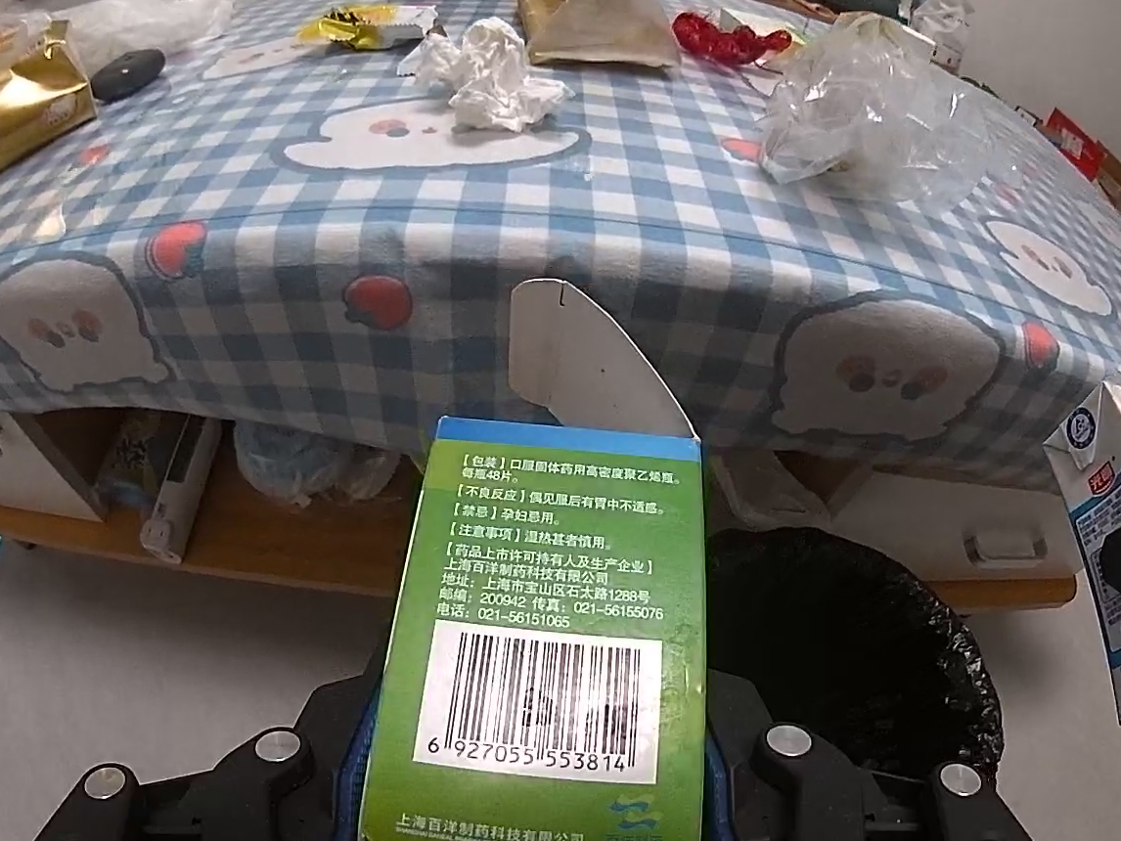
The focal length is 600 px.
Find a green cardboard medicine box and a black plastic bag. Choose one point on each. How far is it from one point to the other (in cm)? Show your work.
Green cardboard medicine box: pixel (537, 743), depth ≈ 7.6 cm
Black plastic bag: pixel (847, 646), depth ≈ 39.6 cm
Offset in the image plane ≈ 25.2 cm
Depth offset = 39.6 − 7.6 = 32.0 cm
Total distance = √(offset in the image plane² + depth offset²) = √(25.2² + 32.0²) = 40.7 cm
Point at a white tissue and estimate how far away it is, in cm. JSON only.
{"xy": [488, 76], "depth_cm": 20.2}
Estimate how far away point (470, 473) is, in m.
0.10
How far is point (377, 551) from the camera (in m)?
0.44
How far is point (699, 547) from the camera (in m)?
0.09
